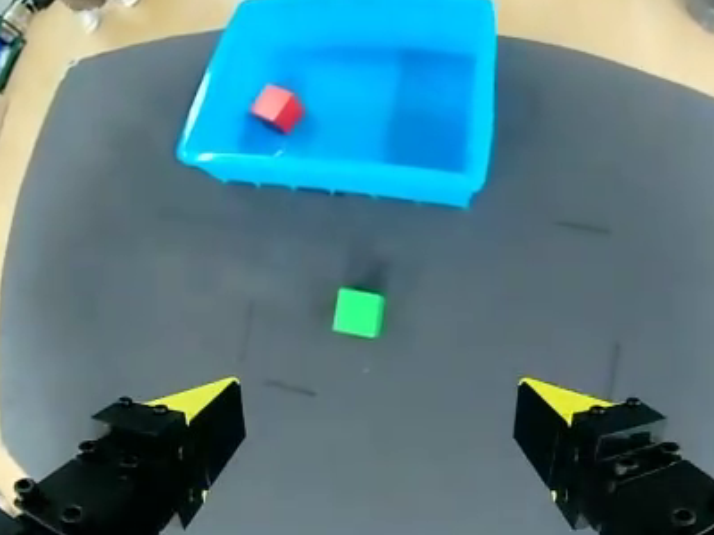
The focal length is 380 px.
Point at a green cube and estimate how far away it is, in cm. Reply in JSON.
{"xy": [359, 316], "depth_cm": 25.7}
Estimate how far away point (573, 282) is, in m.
0.27
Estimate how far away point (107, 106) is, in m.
0.36
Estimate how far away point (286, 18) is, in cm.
28.4
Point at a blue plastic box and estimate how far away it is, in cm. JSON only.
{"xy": [390, 70], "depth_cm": 31.3}
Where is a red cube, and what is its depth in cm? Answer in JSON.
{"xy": [279, 107], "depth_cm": 28.6}
